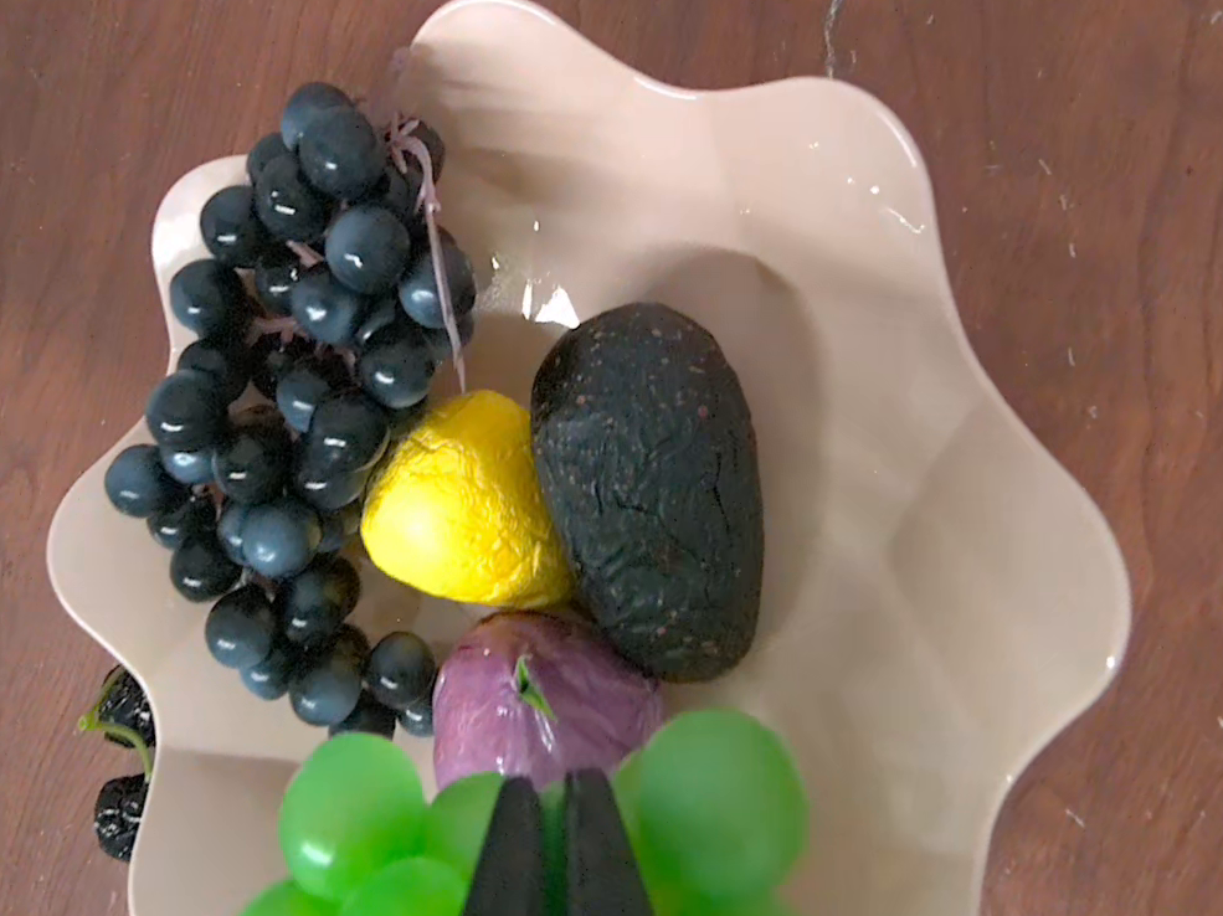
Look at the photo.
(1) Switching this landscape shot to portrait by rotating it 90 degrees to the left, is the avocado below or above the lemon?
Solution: Above.
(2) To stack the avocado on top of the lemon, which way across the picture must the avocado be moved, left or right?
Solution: Left.
